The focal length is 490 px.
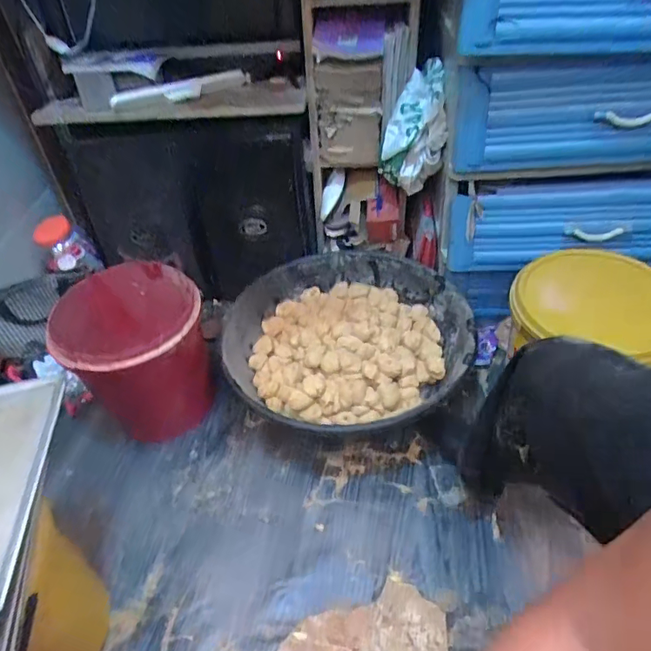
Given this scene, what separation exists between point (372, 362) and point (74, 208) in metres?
0.899

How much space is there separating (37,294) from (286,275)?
0.587m

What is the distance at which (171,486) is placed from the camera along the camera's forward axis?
3.304ft

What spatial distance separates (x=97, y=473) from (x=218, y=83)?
0.875 m

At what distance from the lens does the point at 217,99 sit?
110.2cm

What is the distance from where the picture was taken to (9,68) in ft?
3.645

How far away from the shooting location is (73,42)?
1078 millimetres

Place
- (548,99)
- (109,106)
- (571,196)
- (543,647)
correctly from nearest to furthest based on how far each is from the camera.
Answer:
(543,647) → (548,99) → (571,196) → (109,106)

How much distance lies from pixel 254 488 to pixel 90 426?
40.4 centimetres

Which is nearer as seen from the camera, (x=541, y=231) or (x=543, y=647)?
(x=543, y=647)

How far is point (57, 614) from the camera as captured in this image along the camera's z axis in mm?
841

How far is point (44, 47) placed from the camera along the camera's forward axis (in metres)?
1.072

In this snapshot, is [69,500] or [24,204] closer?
[69,500]

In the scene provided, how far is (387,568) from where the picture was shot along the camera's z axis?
0.860 m

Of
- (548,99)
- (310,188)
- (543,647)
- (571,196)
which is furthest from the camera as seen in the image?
(310,188)

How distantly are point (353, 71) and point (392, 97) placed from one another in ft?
0.365

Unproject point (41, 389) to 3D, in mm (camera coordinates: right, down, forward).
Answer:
(-390, 88, 669)

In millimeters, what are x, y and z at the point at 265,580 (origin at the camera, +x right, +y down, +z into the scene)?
(-104, 445, 852)

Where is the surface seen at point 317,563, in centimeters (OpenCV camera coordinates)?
(-1.5, 42.6, 87.2)

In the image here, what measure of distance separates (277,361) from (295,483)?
29.8 cm

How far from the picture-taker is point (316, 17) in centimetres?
103.2

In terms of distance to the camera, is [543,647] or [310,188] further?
[310,188]

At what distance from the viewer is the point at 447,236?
3.563ft
